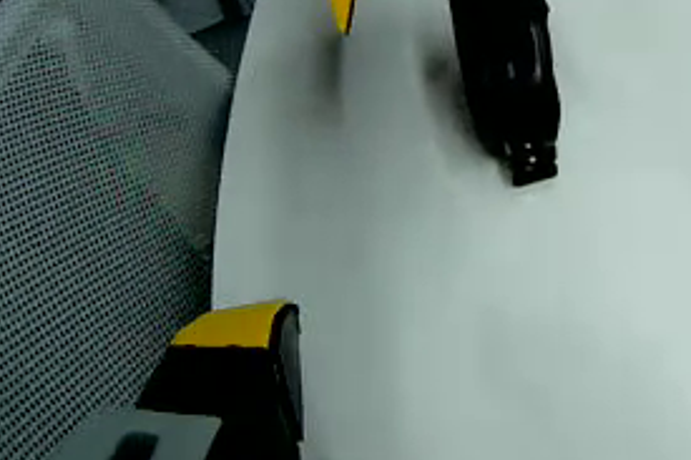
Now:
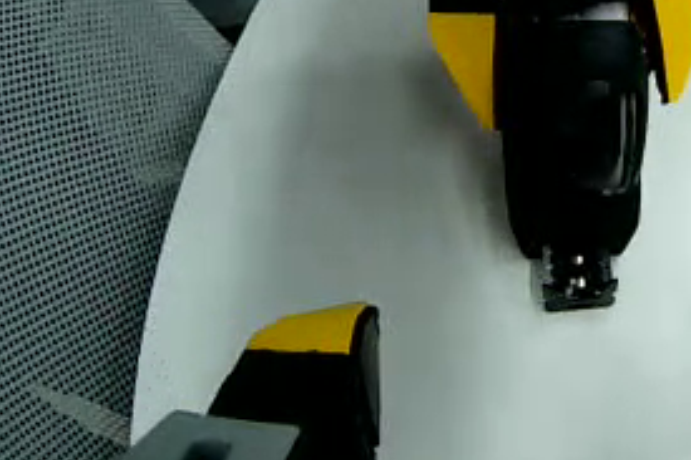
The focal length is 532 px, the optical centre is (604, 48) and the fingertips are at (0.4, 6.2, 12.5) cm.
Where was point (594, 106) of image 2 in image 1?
[515, 33]
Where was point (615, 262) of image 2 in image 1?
[553, 145]
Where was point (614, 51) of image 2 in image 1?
out of view
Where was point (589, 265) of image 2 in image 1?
[535, 148]
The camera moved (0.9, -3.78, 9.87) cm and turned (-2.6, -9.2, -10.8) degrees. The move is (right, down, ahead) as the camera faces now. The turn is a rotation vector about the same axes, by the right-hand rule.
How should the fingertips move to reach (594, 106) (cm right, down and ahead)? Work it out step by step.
In image 1: (515, 33)
Lens distortion: small
Without the rotation = (515, 33) rotated by (2.6, 9.2, 10.8) degrees = (607, 1)
Parallax in y = 1 - 106 = -105 px
Pixels from centre = 1 - 48 = -47 px
Depth = (focal length * move down - pixels from centre * move ahead) / parallax = (532 * (-3.78) - (-47) * 9.87) / (-105) = (-2010.96 - (-463.89)) / (-105) = -1547.07 / (-105) = 14.7 cm
Right of the camera = (x - centre x) * depth / focal length = (594 - 604) * 14.7 / 532 = -0.3 cm
Down from the camera = (y - centre y) * depth / focal length = (106 - 48) * 14.7 / 532 = 1.6 cm
Offset = (right, down, depth) - fingertips = (-0.3, 1.6, 14.7) - (0.4, 6.2, 12.5) = (-0.7, -4.6, 2.2) cm
Between the fingers? no
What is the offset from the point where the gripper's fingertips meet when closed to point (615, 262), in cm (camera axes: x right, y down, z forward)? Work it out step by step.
In image 1: (553, 145)
Lens distortion: small
Without the rotation = (553, 145) rotated by (2.6, 9.2, 10.8) degrees = (623, 117)
Parallax in y = 117 - 262 = -145 px
Pixels from centre = 117 - 48 = 69 px
Depth = (focal length * move down - pixels from centre * move ahead) / parallax = (532 * (-3.78) - 69 * 9.87) / (-145) = (-2010.96 - 681.03) / (-145) = -2691.99 / (-145) = 18.6 cm
Right of the camera ≈ 0.4 cm
Down from the camera ≈ 7.9 cm
Offset = (right, down, depth) - fingertips = (0.4, 7.9, 18.6) - (0.4, 6.2, 12.5) = (0.0, 1.7, 6.1) cm
Between the fingers? no
